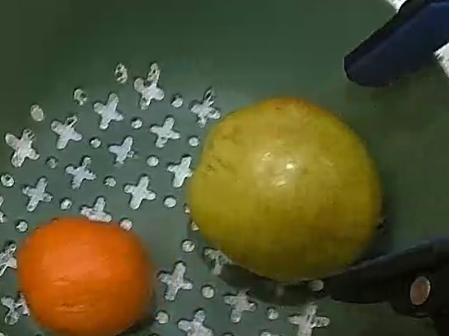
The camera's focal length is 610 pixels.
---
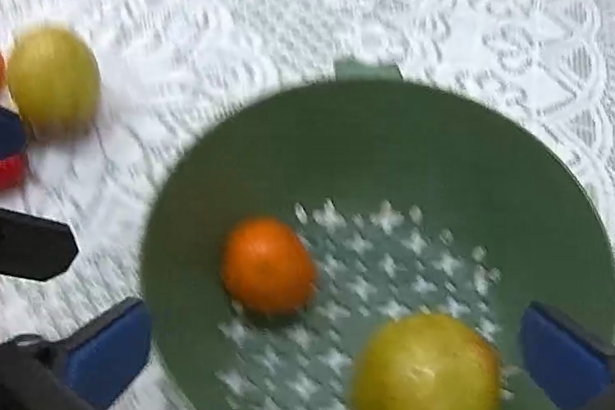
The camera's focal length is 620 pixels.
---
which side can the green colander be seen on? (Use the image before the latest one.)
Left.
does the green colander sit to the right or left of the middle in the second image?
Right.
